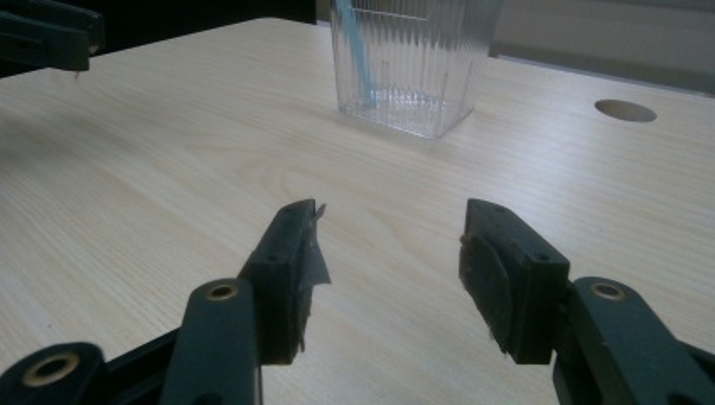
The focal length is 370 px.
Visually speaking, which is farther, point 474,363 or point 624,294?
point 474,363

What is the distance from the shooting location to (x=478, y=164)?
0.254m

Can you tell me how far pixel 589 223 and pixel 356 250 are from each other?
5.24 inches

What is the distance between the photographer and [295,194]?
0.228m

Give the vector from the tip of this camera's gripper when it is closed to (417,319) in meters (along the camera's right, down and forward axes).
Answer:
(0.018, 0.042, 0.047)

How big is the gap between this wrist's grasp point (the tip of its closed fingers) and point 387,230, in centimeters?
9.2

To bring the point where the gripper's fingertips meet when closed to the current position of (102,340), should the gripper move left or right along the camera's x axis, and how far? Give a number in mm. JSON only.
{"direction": "left", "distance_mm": 116}

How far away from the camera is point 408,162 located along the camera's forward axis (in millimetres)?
256

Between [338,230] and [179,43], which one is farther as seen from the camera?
[179,43]

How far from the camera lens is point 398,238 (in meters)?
0.198

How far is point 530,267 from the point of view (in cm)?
7.0

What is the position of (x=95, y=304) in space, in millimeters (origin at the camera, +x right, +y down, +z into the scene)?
(-119, 46, 166)

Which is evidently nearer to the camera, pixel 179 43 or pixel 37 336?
pixel 37 336

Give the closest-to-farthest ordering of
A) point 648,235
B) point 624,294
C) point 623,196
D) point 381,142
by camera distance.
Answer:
1. point 624,294
2. point 648,235
3. point 623,196
4. point 381,142

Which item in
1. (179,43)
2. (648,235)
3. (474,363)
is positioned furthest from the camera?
(179,43)

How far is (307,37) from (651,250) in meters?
0.451

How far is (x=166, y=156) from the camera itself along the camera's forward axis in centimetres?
26.4

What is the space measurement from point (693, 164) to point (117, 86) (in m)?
0.490

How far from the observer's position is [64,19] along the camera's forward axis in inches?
9.58

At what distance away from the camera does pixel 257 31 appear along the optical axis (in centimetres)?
51.6

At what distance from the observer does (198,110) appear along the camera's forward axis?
0.321 metres

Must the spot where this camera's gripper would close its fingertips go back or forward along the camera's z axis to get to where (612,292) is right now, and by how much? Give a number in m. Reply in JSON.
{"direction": "back", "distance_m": 0.046}

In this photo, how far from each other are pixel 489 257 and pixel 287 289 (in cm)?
4.6

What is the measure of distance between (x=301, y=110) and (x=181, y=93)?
0.405 ft

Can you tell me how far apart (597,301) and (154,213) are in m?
0.221

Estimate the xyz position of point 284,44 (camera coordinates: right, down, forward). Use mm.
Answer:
(-92, -203, 466)

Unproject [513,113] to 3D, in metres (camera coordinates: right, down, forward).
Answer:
(0.137, -0.078, 0.317)
